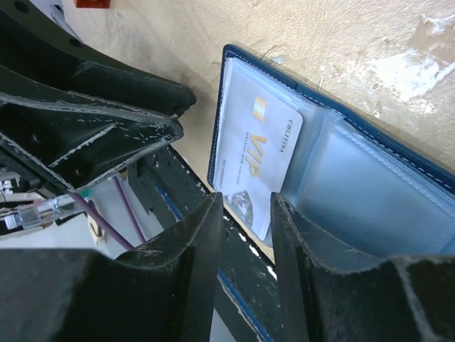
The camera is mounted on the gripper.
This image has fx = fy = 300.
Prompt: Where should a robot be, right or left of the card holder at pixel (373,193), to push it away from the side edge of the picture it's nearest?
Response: right

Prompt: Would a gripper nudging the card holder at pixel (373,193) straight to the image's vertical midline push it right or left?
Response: left

